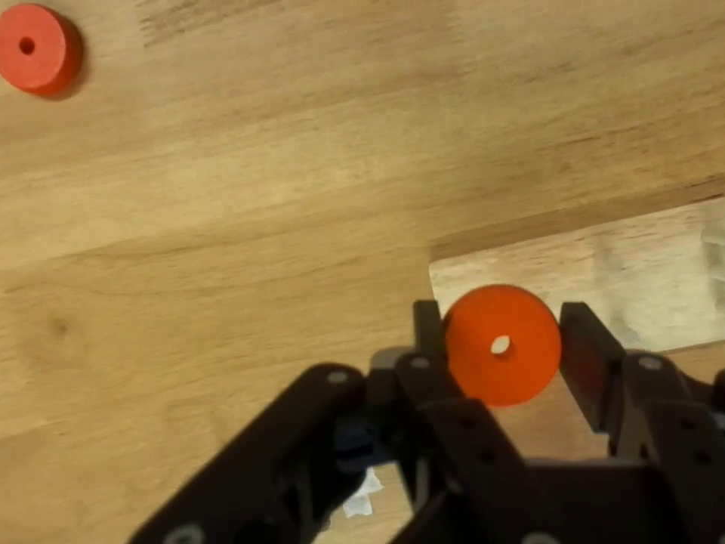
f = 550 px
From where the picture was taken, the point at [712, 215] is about 20.2 centimetres away.
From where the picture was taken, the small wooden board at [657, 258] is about 20.7 centimetres away.
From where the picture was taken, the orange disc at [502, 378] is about 16.0 centimetres away.
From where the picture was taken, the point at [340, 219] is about 24.0 centimetres away.
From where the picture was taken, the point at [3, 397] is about 27.8 centimetres away.
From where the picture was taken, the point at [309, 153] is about 23.9 centimetres away.
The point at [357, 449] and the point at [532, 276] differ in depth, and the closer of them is the point at [357, 449].
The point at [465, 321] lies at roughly 16.1 centimetres from the camera.
